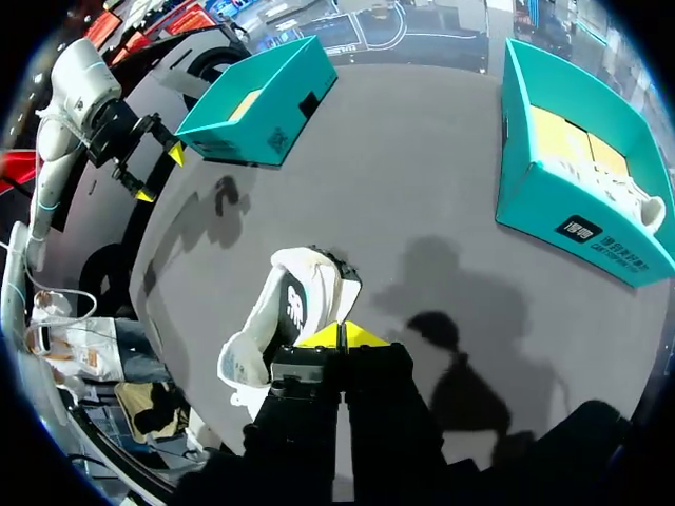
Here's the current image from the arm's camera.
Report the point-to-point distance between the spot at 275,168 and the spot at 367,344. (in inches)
approximately 16.4 inches

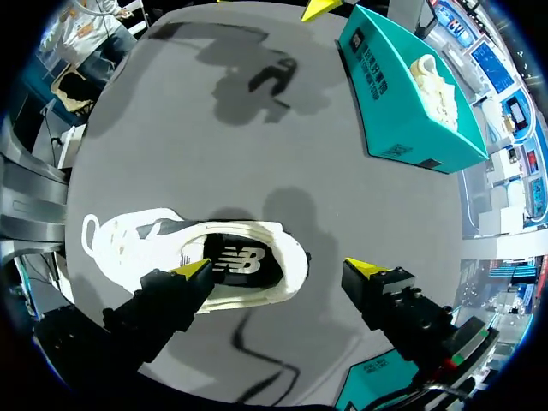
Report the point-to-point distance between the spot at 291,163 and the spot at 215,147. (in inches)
approximately 4.5 inches

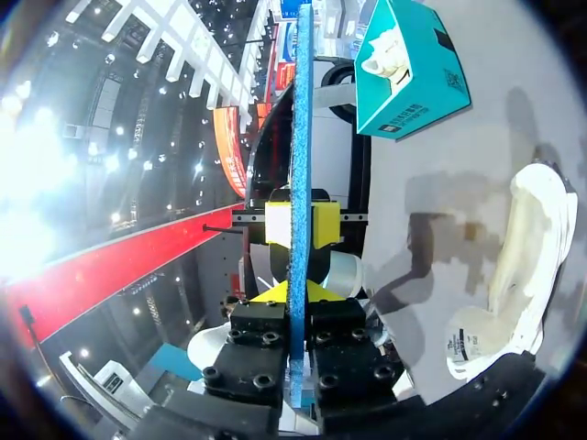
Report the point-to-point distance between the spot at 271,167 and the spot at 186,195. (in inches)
approximately 165.8 inches

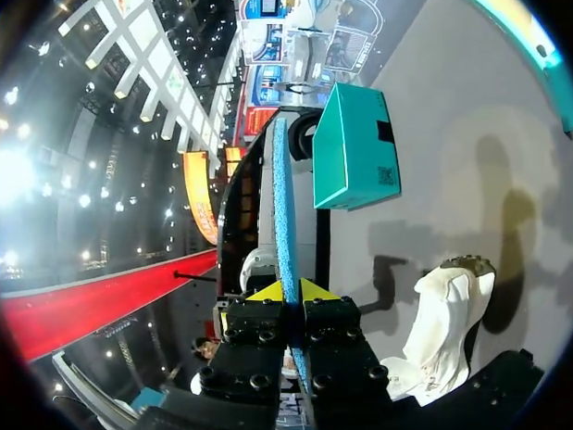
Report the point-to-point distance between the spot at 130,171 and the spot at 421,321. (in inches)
approximately 240.6 inches

